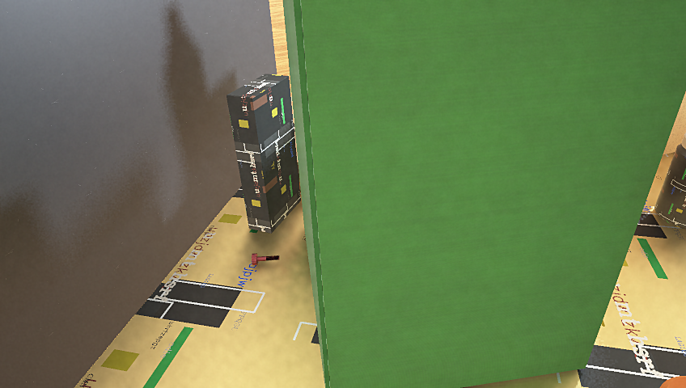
Question: Give me the depth of the bolt at (x=257, y=259).
1: 55.7 centimeters 2: 32.1 centimeters
Answer: 1: 55.7 centimeters

Question: Estimate depth: the box at (x=265, y=149).
1: 120.7 centimeters 2: 56.5 centimeters
Answer: 2: 56.5 centimeters

Question: Can you tell how far the spot at pixel (x=434, y=69) is from the camera?
1: 54.5 centimeters 2: 80.2 centimeters 3: 25.1 centimeters 4: 37.0 centimeters
Answer: 3: 25.1 centimeters

